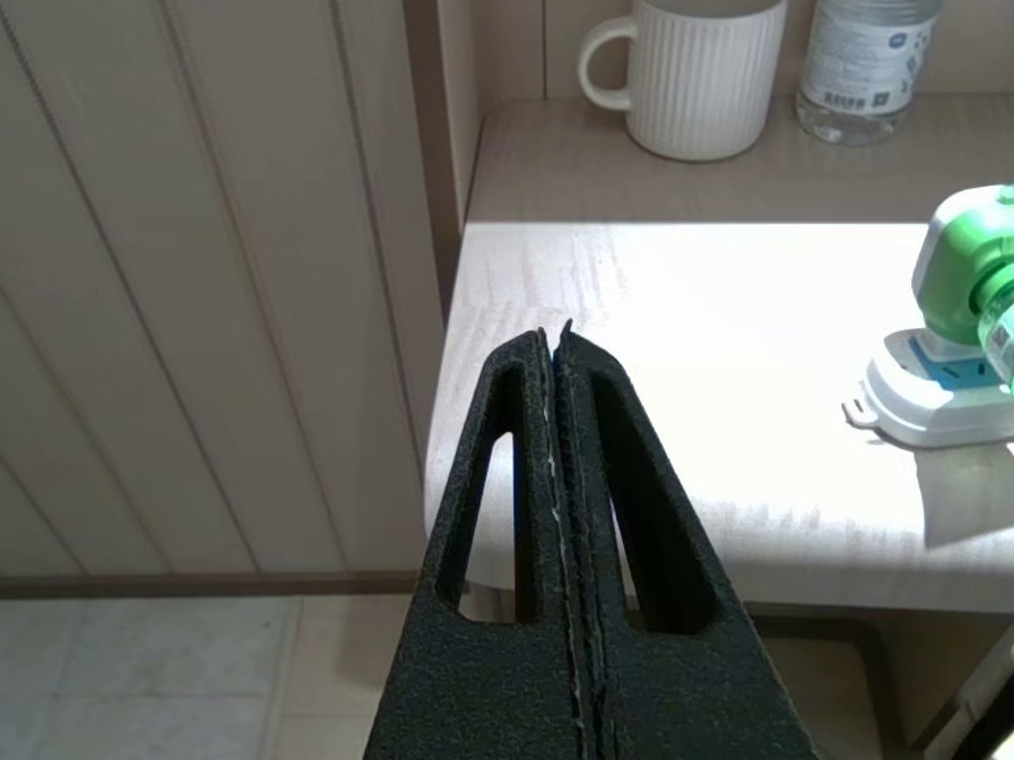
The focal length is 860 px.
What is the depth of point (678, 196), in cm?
52.0
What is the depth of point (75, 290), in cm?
81.2
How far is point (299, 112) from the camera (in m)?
0.661
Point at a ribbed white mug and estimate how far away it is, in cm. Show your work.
Pixel: (703, 106)
Edges: (585, 37), (774, 73)
Size in the image = √((774 - 585)² + (73 - 37)²) = 192 px
Actual size ≈ 11.5 cm
Distance from the camera = focal length × actual size / size in the image = 860 × 11.5 / 192 = 51.5 cm
